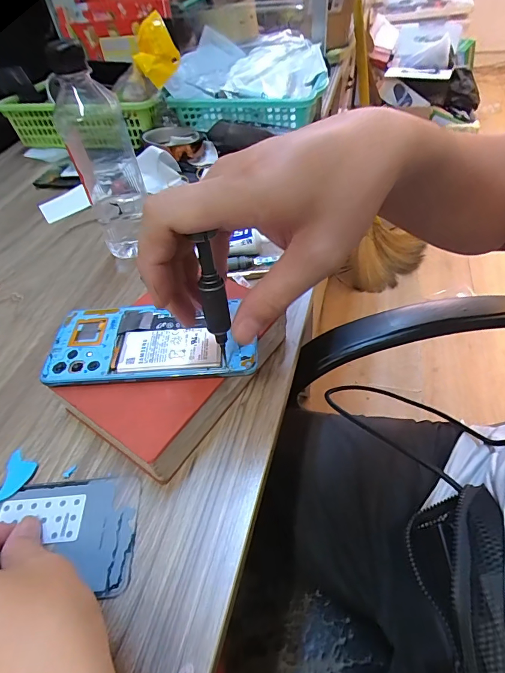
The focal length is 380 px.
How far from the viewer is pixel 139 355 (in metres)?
0.282

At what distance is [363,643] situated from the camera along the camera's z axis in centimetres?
41.0

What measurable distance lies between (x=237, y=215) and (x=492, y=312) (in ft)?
1.299

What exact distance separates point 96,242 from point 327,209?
13.87 inches

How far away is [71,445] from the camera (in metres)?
0.292

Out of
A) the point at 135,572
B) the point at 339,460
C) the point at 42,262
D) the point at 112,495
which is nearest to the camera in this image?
the point at 135,572

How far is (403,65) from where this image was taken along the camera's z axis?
1.501 meters

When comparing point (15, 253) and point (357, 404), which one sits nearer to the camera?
point (15, 253)

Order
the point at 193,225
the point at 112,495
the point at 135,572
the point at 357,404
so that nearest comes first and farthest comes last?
the point at 193,225
the point at 135,572
the point at 112,495
the point at 357,404

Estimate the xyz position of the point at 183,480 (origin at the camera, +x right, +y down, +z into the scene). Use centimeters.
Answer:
(-4.8, 10.1, 26.7)

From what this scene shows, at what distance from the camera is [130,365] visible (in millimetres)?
277

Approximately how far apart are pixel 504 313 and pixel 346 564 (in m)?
0.331

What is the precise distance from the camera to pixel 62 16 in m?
0.691

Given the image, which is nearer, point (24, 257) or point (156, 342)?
point (156, 342)

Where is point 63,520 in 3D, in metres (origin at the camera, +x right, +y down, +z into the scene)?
(-0.126, 0.123, 0.255)

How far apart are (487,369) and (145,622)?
1.179m

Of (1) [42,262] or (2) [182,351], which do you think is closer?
(2) [182,351]

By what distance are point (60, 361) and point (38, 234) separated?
0.295 meters

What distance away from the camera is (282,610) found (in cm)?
43.2

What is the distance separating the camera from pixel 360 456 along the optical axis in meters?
0.402

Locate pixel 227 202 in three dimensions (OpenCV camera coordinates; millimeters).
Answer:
(-12, -63, 180)

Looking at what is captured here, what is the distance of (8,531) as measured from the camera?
0.239m

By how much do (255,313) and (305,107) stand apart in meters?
0.442
